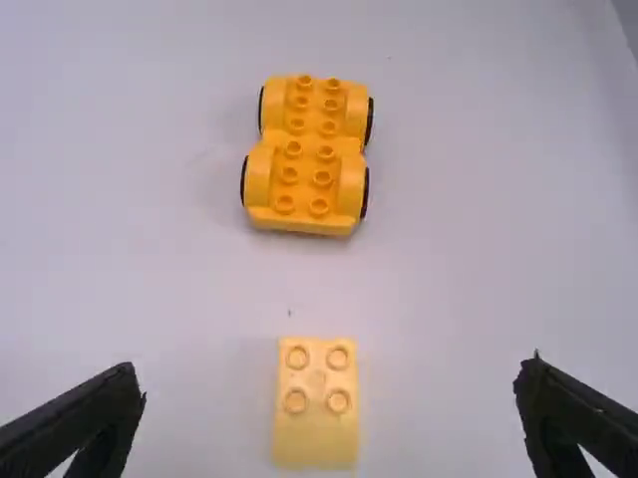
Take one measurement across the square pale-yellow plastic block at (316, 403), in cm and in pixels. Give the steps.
Physical size ~ 3.0 cm
Edge pixels: (276, 403), (358, 403)
Size in the image = 358 - 276 = 82 px
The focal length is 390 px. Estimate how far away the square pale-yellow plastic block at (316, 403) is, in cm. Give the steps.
Depth = focal length * physical size / size in the image = 390 * 3.0 / 82 = 14.3 cm
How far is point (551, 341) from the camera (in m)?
0.181
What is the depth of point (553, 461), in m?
0.081
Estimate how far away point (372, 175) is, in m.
0.217
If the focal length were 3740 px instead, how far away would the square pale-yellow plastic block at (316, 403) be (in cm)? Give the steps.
Depth = focal length * physical size / size in the image = 3740 * 3.0 / 82 = 136.8 cm
